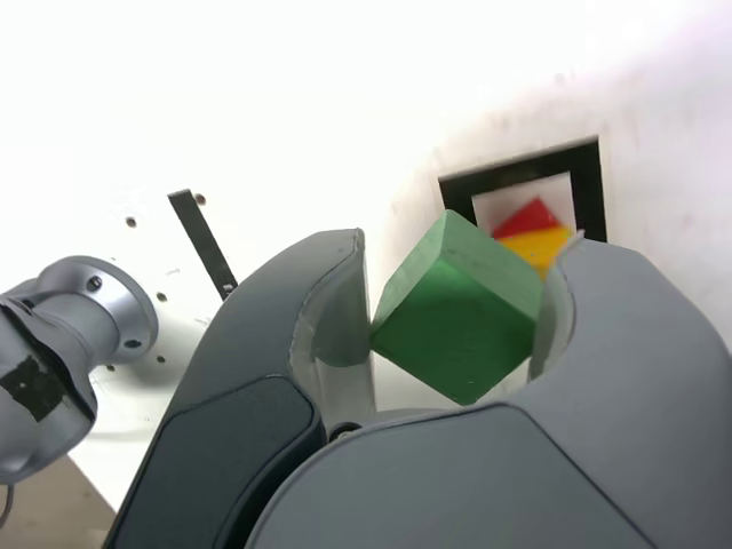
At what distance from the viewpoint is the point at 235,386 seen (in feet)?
0.24

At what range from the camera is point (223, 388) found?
0.07m

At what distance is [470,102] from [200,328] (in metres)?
0.28

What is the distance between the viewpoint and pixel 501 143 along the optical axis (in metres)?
0.27

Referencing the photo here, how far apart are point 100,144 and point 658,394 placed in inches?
14.03

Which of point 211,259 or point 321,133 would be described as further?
point 211,259

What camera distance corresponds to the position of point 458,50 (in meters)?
0.25

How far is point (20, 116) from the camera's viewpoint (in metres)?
0.31

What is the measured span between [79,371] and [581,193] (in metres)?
0.37

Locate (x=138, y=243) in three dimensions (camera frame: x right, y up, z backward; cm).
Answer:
(-17.5, 2.5, -34.7)

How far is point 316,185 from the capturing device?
0.999 ft

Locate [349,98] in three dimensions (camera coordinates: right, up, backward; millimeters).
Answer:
(-8, 109, -275)

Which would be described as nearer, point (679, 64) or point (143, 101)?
point (679, 64)

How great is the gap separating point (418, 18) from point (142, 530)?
26.7cm

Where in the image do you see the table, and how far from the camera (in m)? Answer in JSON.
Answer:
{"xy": [285, 104], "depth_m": 0.282}

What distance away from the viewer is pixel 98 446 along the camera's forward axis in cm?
48.2

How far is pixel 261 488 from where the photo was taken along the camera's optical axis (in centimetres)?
6.1

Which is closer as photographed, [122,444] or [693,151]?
[693,151]
